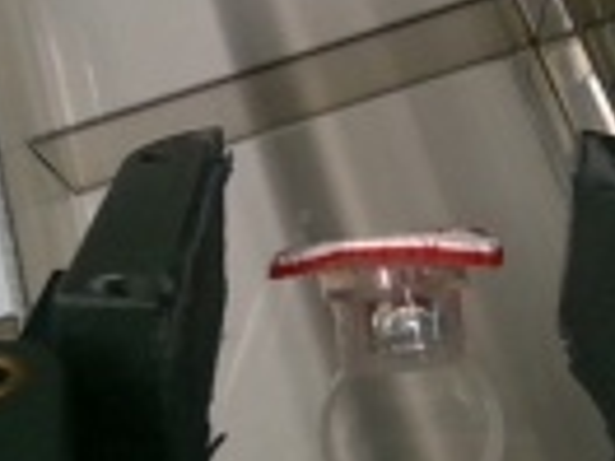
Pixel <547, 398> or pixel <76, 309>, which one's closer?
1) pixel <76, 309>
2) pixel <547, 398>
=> 1)
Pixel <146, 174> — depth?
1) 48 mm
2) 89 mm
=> 2)
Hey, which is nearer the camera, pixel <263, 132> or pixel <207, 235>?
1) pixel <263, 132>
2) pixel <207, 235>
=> 2)
